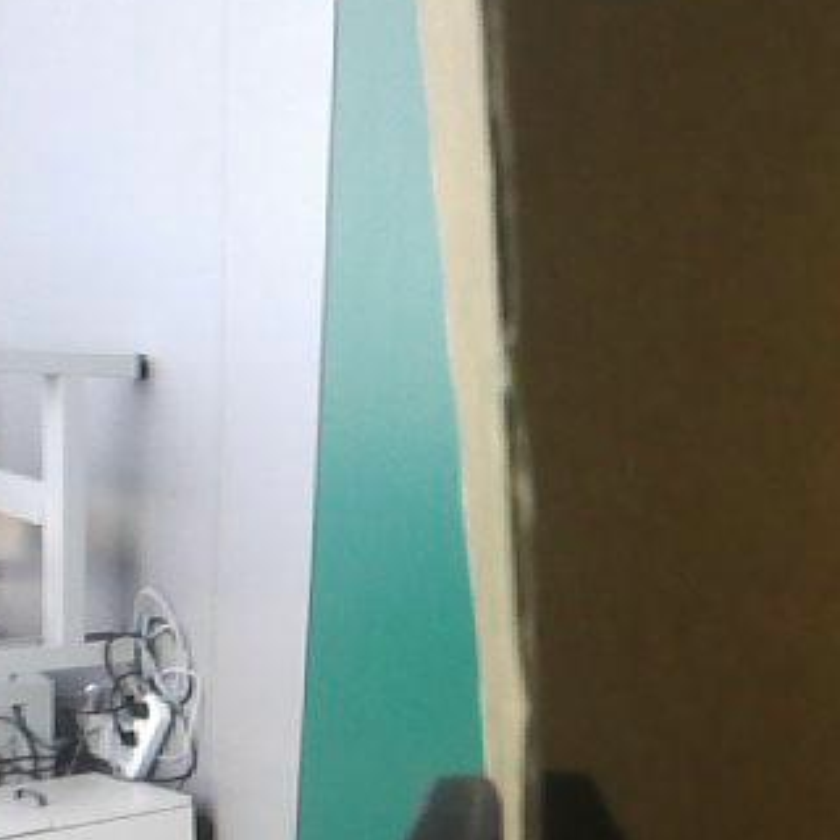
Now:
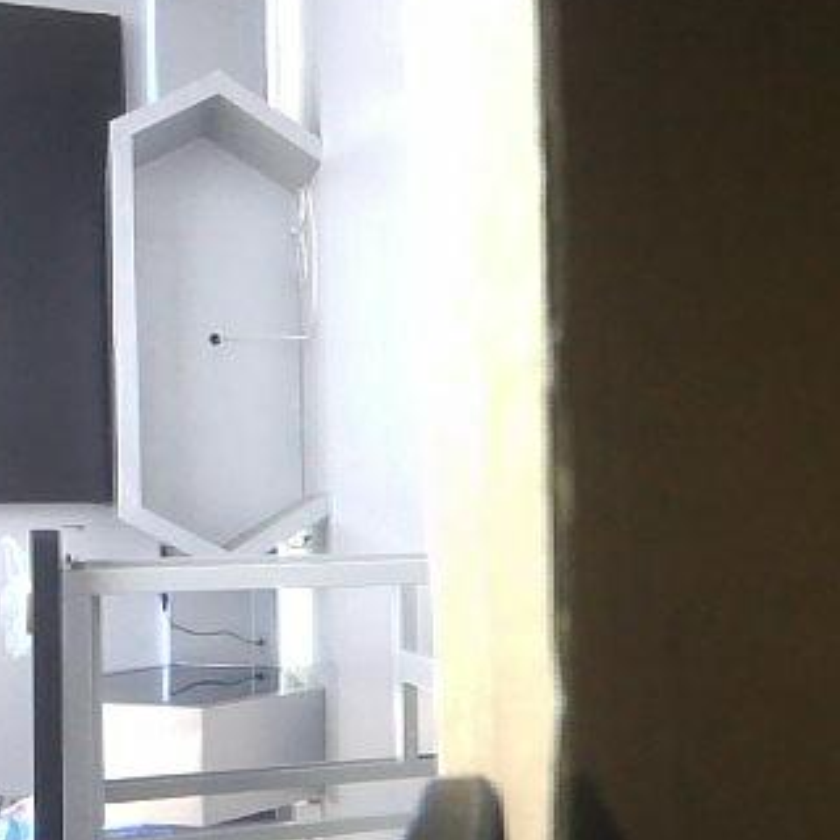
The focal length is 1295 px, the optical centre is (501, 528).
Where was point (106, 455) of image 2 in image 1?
out of view
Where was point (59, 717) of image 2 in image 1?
out of view
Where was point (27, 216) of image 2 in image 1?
out of view
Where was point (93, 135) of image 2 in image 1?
out of view
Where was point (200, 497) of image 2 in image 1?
out of view
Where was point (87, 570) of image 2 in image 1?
out of view
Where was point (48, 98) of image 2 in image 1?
out of view
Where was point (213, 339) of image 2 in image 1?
out of view
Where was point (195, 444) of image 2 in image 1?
out of view
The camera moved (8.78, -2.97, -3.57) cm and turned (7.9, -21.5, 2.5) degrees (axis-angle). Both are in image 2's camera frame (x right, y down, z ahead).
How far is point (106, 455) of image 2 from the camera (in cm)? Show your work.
Match in image 1: out of view, so can't triangulate
Depth ≈ 339.4 cm
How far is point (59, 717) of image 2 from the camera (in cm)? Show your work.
Match in image 1: out of view, so can't triangulate
Depth ≈ 278.3 cm
